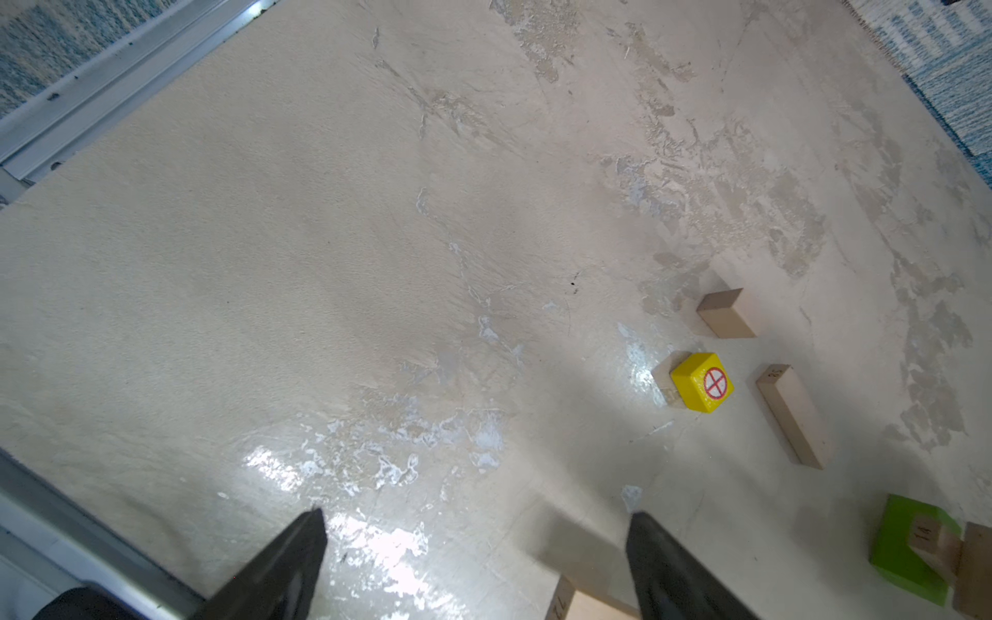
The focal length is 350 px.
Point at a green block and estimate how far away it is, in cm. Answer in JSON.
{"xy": [886, 552], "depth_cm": 28.4}
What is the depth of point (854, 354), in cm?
31.2
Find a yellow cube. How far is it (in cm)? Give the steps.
Pixel: (700, 380)
Edges: (680, 394), (725, 371)
Size in pixels = √((725 - 680)² + (394 - 371)²) = 51 px
Actual size ≈ 3.4 cm
Depth = focal length × actual size / size in pixels = 350 × 3.4 / 51 = 23.3 cm
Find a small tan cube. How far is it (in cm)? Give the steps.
Pixel: (725, 308)
Edges: (723, 291), (730, 338)
Size in pixels = √((730 - 723)² + (338 - 291)²) = 48 px
Actual size ≈ 3.5 cm
Depth = focal length × actual size / size in pixels = 350 × 3.5 / 48 = 25.5 cm
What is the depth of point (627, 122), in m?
0.280
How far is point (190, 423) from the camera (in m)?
0.182
